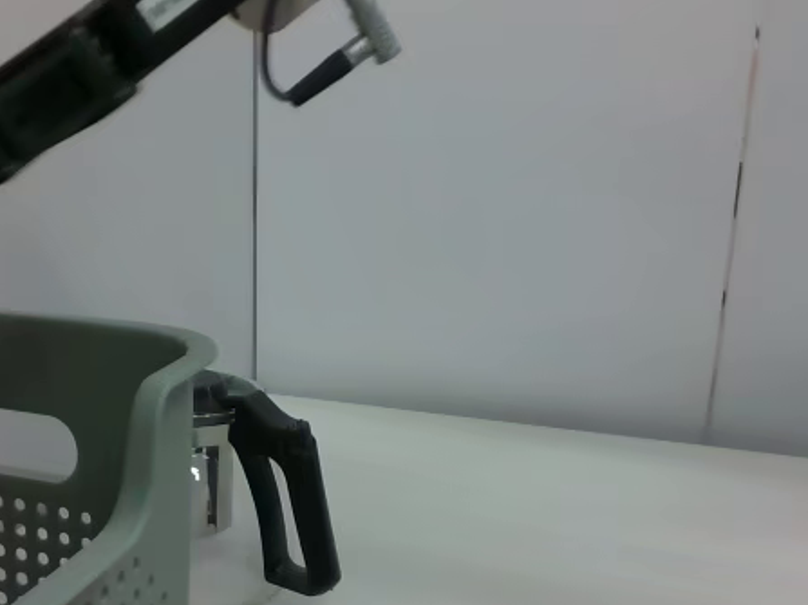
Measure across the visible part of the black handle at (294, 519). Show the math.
True span ≈ 10.8 cm
Opposite edges: (258, 391), (315, 594)
Apparent span = √((315 − 258)² + (594 − 391)²) = 211 px
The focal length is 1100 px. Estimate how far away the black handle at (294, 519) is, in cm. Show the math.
Distance = focal length × true span ÷ apparent span = 1100 × 10.8 ÷ 211 = 56.3 cm
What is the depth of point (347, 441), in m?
0.871
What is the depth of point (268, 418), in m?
0.548
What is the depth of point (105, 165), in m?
0.921
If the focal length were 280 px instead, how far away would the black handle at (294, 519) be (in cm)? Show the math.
Distance = focal length × true span ÷ apparent span = 280 × 10.8 ÷ 211 = 14.3 cm
